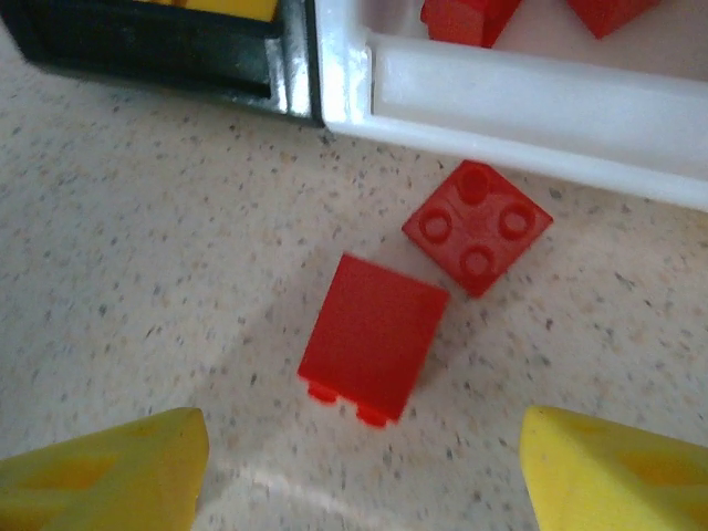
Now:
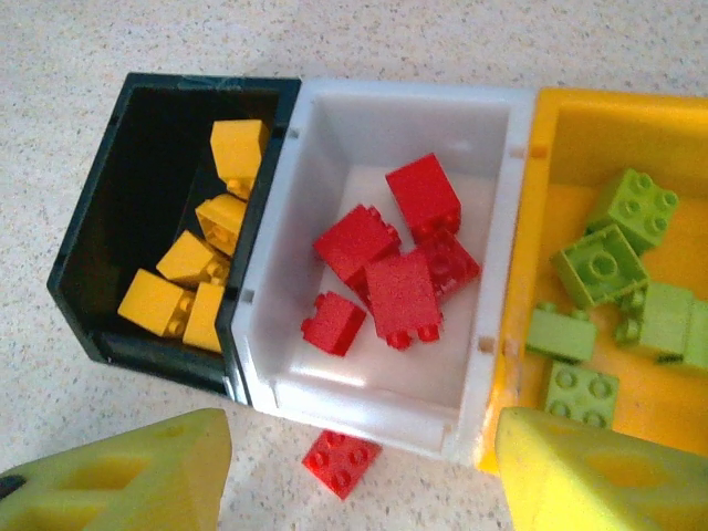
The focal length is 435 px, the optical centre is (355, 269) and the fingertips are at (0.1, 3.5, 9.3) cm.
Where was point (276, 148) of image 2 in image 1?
out of view
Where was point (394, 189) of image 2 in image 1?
out of view
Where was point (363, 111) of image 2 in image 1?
out of view
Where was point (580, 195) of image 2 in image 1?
out of view
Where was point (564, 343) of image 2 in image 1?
out of view
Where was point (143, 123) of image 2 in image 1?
out of view
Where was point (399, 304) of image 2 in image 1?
out of view
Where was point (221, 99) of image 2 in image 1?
out of view
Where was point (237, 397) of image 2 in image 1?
[292, 102]
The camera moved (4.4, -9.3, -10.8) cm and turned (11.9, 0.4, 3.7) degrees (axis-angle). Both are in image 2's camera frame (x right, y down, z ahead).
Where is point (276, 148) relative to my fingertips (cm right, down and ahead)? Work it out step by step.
Same point in image 1: out of view, so can't triangulate
Depth by eye ~ 22.8 cm
Right of the camera = (x - centre x) * depth / focal length = (276 - 355) * 22.8 / 435 = -4.1 cm
Down from the camera = (y - centre y) * depth / focal length = (148 - 269) * 22.8 / 435 = -6.3 cm
Offset = (right, down, depth) - fingertips = (-4.1, -6.3, 22.8) - (0.1, 3.5, 9.3) = (-4.2, -9.8, 13.5) cm
Between the fingers? no
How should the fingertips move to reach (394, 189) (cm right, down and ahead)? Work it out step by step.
Same point in image 1: out of view, so can't triangulate
Depth by eye ~ 25.3 cm
Right of the camera = (x - centre x) * depth / focal length = (394 - 355) * 25.3 / 435 = 2.3 cm
Down from the camera = (y - centre y) * depth / focal length = (189 - 269) * 25.3 / 435 = -4.7 cm
Offset = (right, down, depth) - fingertips = (2.3, -4.7, 25.3) - (0.1, 3.5, 9.3) = (2.2, -8.2, 16.0) cm
Between the fingers? no
